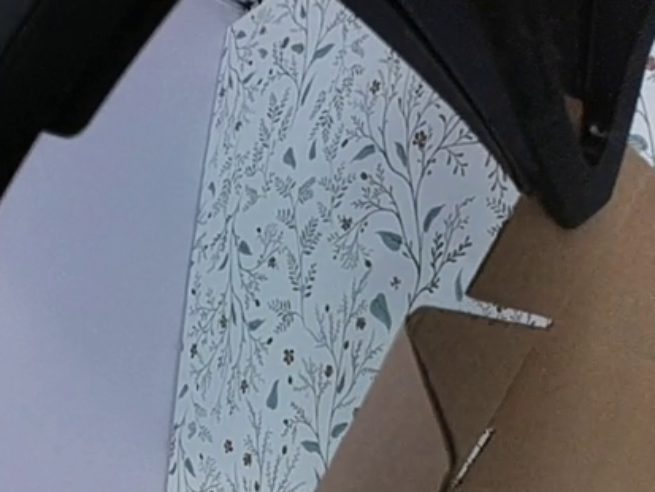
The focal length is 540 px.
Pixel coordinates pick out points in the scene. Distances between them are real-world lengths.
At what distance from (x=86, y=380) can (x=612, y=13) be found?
2.180ft

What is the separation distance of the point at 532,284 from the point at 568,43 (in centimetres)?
5.4

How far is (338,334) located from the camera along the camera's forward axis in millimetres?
484

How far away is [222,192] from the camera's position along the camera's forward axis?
2.280 feet

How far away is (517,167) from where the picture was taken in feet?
0.328

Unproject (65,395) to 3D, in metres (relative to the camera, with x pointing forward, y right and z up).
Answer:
(0.591, -0.319, -0.182)

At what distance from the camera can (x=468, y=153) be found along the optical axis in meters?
0.419

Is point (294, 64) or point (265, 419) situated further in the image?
point (294, 64)

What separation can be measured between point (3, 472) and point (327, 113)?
561mm

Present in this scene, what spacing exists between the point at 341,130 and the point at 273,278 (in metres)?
0.170

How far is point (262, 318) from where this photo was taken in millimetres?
573

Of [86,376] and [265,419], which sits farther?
[86,376]

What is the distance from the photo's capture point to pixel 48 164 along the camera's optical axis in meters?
0.605

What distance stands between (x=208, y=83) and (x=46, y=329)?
1.390 feet

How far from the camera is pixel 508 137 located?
0.089 meters

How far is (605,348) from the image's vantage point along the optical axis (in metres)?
0.136

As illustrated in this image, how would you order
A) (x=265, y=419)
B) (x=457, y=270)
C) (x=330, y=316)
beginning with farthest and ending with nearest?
(x=265, y=419)
(x=330, y=316)
(x=457, y=270)

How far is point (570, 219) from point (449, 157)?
1.107 ft

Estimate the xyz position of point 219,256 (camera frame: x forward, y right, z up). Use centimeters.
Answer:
(66.7, -13.5, -1.3)

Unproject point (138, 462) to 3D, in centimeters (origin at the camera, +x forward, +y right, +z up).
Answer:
(64.1, -24.6, -28.4)

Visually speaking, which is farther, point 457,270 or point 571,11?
point 457,270

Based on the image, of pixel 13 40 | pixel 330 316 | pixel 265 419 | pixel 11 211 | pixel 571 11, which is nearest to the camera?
pixel 13 40

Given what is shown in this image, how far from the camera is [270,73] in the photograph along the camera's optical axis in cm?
67.0
